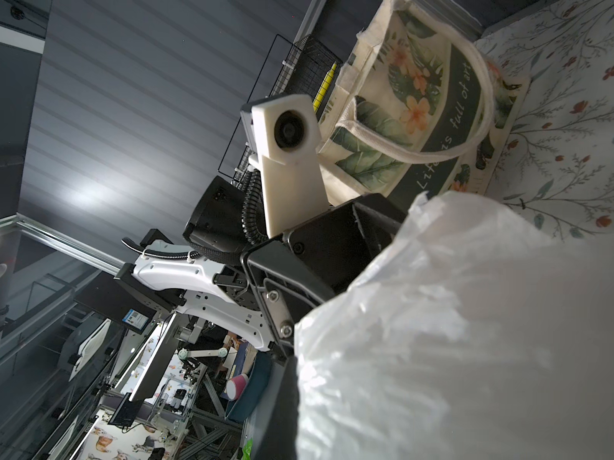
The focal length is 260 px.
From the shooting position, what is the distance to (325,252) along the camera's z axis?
0.560 ft

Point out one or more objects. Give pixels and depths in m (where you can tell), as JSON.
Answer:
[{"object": "canvas tote", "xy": [387, 72], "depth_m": 0.289}, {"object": "bag", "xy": [487, 338]}]

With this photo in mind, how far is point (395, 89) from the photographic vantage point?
0.296 m

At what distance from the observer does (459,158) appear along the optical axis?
351 mm

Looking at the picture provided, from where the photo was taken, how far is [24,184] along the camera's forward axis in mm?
741

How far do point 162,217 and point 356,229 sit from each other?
77.4cm

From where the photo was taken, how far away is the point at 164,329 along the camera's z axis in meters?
0.943

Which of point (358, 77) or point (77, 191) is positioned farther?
point (77, 191)

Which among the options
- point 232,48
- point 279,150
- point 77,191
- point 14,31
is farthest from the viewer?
point 14,31

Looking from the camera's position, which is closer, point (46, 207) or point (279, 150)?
point (279, 150)

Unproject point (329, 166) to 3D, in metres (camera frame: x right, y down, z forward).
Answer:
(0.027, -0.076, 0.328)

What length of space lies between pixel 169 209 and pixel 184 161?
150mm

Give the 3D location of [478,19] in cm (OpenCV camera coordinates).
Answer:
(40.8, -46.9, 60.8)

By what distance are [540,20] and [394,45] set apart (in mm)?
350

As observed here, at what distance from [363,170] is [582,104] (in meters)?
0.263

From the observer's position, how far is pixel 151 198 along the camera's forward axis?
0.767 meters

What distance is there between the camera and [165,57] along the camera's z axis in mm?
647

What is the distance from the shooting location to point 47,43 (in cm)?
62.7
